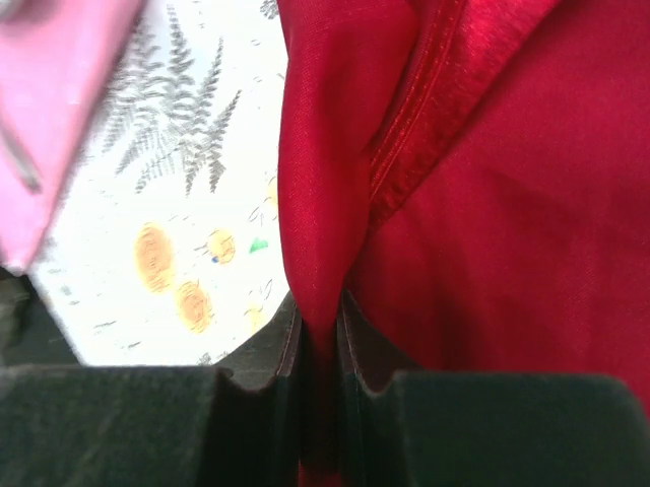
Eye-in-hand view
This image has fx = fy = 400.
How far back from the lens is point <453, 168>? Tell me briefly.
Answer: Estimated at 12.0 centimetres.
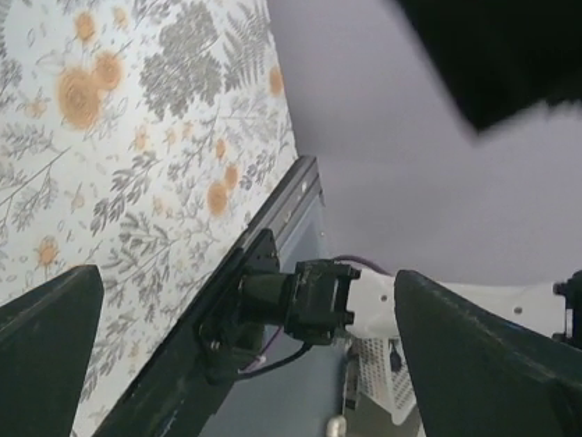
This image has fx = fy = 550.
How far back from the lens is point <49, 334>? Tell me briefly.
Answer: Estimated at 11.0 centimetres.
